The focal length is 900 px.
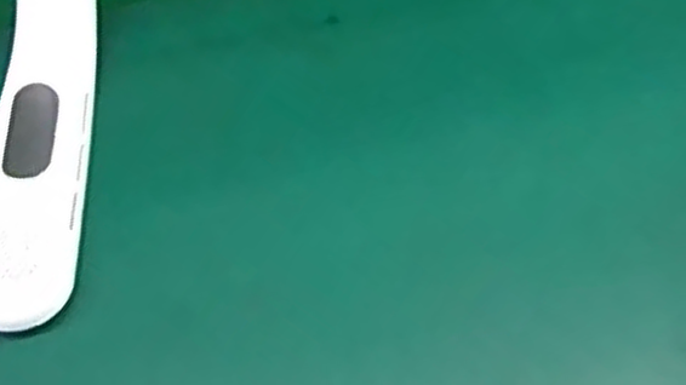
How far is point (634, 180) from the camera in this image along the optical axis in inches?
18.50

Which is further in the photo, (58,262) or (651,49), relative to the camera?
(651,49)

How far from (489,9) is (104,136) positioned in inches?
8.74

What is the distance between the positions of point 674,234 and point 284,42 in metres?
0.22

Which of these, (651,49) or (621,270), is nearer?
(621,270)

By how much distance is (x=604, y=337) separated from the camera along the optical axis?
0.43 meters

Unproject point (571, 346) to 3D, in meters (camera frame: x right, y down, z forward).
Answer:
(0.100, 0.069, 0.426)

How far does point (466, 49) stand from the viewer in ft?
1.64

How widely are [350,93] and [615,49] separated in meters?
0.14

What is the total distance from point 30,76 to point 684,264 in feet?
1.08

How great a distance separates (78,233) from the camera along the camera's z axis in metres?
0.42

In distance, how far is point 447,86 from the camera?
487 mm

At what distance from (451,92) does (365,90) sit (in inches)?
1.76

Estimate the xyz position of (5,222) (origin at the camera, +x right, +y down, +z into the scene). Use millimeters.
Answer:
(-157, 14, 404)

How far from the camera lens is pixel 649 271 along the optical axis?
0.45m

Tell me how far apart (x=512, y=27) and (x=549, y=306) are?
15.9 centimetres

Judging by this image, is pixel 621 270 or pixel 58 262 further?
pixel 621 270

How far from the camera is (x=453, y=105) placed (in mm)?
482

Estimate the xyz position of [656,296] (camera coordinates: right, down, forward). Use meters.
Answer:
(0.141, 0.047, 0.442)

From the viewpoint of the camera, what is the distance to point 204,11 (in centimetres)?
49.7

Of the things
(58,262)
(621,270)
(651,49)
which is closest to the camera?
(58,262)

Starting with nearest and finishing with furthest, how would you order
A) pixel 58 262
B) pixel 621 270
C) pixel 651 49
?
pixel 58 262 < pixel 621 270 < pixel 651 49

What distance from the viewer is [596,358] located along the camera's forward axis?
424mm
